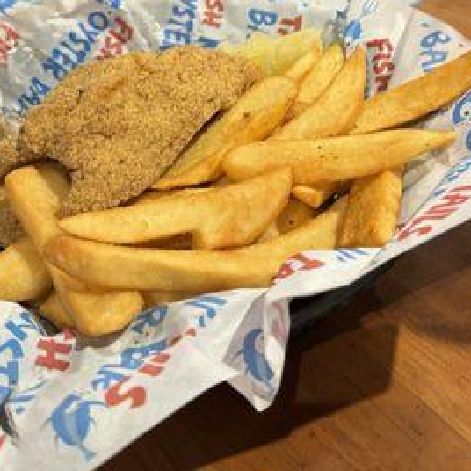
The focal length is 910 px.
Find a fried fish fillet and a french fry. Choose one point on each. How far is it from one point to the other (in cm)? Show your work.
Fried fish fillet: pixel (102, 136), depth ≈ 39.2 cm
French fry: pixel (188, 264), depth ≈ 34.6 cm
Offset in the image plane ≈ 6.3 cm
Depth offset = 39.2 − 34.6 = 4.6 cm
Distance = √(offset in the image plane² + depth offset²) = √(6.3² + 4.6²) = 7.8 cm
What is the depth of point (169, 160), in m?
0.39
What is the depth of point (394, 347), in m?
0.38
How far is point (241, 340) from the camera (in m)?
0.34
